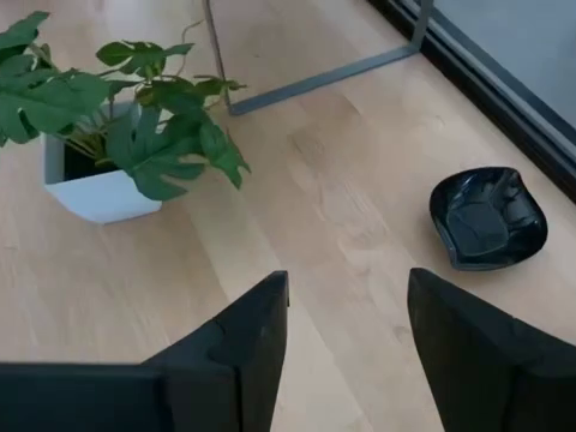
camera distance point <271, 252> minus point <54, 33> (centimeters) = -14
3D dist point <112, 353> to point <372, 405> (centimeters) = 18
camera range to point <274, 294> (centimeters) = 9
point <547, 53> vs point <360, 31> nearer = point <360, 31>
